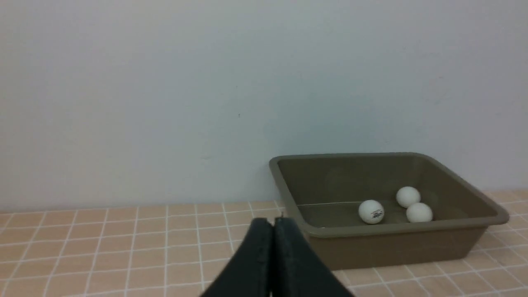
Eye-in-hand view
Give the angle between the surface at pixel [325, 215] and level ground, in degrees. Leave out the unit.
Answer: 1
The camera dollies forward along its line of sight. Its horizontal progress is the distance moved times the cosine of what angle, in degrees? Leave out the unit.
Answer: 23
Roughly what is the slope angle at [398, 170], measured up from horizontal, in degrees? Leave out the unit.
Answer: 83
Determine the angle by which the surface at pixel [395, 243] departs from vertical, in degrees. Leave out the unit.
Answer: 17
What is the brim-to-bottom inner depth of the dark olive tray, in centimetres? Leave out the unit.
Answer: 8.8
